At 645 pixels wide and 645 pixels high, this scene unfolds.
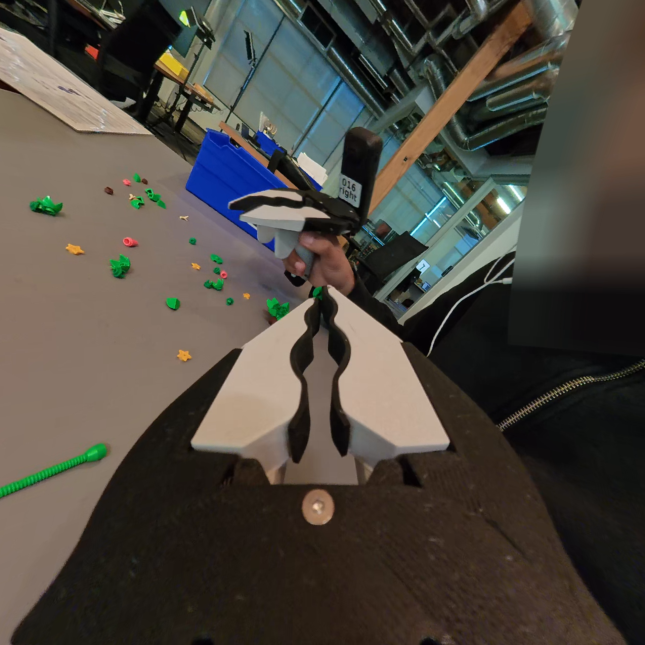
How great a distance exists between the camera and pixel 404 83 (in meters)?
4.137

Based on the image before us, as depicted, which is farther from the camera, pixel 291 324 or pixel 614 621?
pixel 614 621

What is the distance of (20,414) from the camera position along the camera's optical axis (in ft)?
0.387

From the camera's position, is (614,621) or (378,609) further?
(614,621)

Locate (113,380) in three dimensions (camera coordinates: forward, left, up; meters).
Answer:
(0.154, 0.119, -0.033)

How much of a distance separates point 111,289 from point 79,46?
2.875 meters

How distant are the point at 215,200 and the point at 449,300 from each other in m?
0.430

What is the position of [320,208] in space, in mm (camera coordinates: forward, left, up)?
(326, 2, 137)

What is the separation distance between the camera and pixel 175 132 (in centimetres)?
392.7

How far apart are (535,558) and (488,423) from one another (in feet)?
0.092

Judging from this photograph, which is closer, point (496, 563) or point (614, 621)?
point (496, 563)

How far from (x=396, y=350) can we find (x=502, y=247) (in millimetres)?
3450

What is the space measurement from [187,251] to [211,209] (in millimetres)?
210

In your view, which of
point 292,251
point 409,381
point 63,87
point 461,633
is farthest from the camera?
point 63,87

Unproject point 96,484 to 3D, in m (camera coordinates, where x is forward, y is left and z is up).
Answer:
(0.118, 0.098, -0.070)

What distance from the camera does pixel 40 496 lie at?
4.11 inches

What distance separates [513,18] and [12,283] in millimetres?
3553

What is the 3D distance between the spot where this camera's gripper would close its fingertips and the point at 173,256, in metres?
0.219

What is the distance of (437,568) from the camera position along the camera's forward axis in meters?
0.043

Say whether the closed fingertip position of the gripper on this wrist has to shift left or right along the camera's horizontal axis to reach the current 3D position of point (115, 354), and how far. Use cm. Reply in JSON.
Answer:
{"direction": "left", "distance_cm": 12.7}

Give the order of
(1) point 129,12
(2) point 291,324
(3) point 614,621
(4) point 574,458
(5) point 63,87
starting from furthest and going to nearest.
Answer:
(1) point 129,12
(5) point 63,87
(4) point 574,458
(3) point 614,621
(2) point 291,324

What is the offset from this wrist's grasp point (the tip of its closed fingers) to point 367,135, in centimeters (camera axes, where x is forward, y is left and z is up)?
(14.1, -4.8, 18.9)

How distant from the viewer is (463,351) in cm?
29.2

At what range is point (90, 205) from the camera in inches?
10.15

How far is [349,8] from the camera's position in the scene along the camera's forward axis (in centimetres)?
384.9

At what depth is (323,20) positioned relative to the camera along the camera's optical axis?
4.760 meters

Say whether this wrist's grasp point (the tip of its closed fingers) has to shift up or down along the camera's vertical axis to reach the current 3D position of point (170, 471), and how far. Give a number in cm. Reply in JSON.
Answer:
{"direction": "down", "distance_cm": 4.7}
